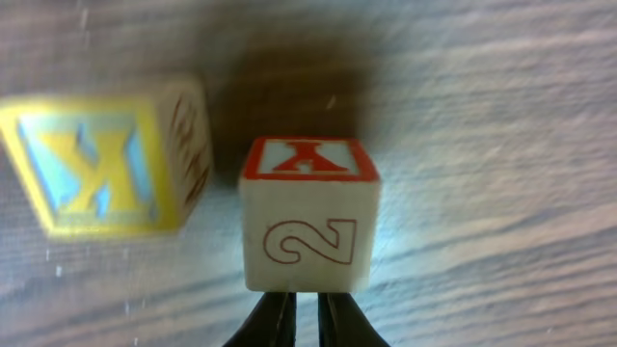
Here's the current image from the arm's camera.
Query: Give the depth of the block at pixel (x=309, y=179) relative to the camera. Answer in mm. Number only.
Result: 66
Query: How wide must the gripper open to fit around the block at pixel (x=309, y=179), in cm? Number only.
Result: 2.9
